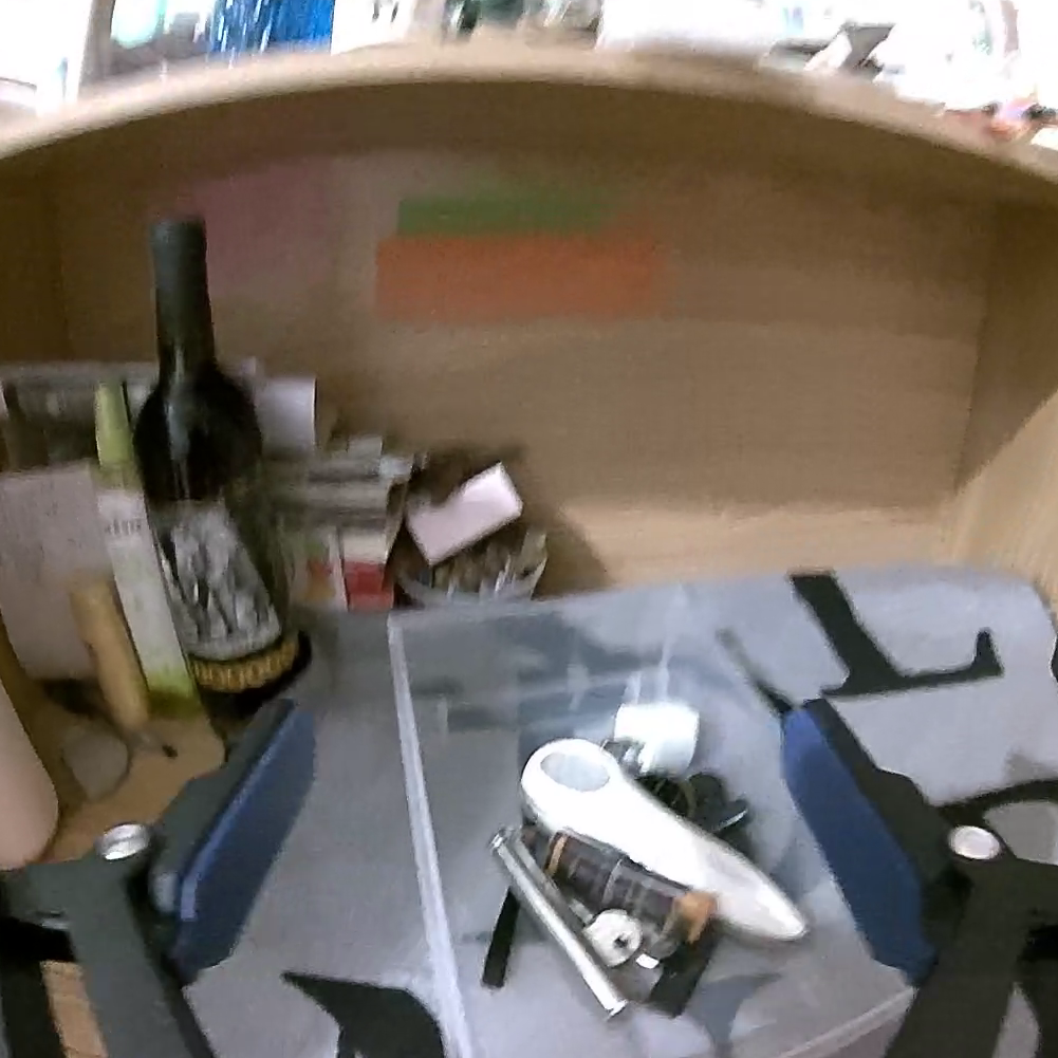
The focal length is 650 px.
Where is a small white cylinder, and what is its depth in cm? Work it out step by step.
Pixel: (656, 727)
Edges: (609, 738), (698, 738)
Apparent size = 698 - 609 = 89 px
True size ≈ 4.7 cm
Depth = focal length × true size / apparent size = 650 × 4.7 / 89 = 34.3 cm
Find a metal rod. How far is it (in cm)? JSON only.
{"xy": [561, 928], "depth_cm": 23.1}
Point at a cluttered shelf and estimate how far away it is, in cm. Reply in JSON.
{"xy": [551, 72], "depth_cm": 20.4}
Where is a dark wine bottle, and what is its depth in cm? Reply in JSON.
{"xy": [202, 484], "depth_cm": 28.1}
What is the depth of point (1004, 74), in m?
0.29
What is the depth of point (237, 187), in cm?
38.0
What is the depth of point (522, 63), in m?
0.20
